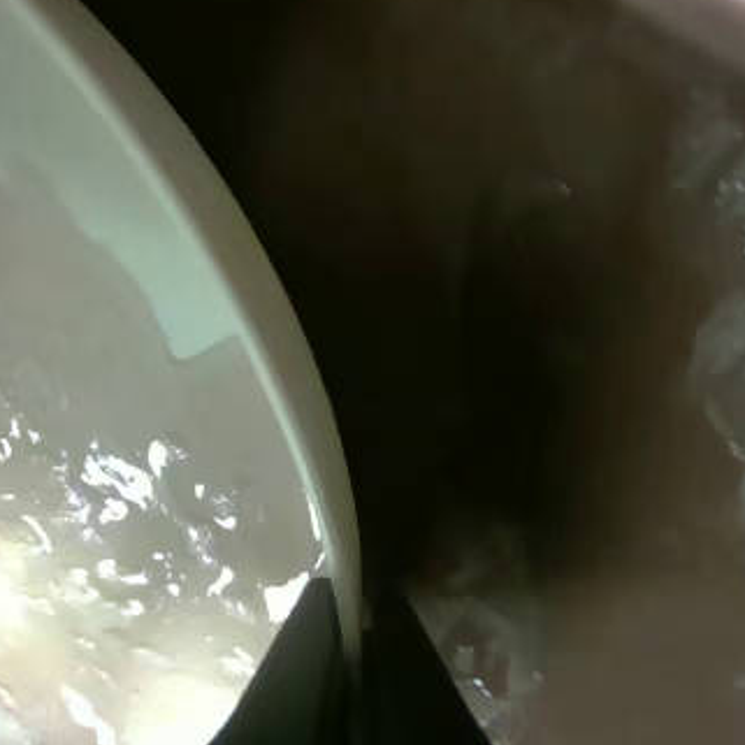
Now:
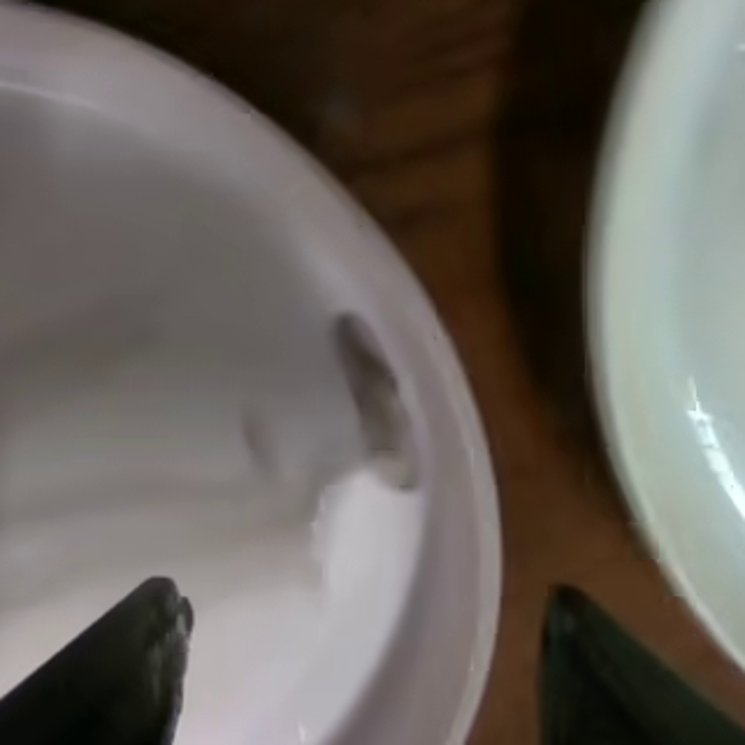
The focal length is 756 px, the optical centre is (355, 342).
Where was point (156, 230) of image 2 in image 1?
out of view
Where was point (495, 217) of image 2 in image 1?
out of view
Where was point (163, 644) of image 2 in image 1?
on the gripper
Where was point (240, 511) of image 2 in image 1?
out of view
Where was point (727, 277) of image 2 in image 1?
out of view
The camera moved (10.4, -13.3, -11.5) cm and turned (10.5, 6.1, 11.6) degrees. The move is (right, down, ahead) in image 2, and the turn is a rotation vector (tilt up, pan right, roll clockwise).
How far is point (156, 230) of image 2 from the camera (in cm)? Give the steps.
In image 1: out of view, so can't triangulate
Estimated depth ≈ 14.1 cm
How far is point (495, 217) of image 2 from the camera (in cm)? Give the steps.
In image 1: out of view, so can't triangulate
Estimated depth ≈ 12.8 cm
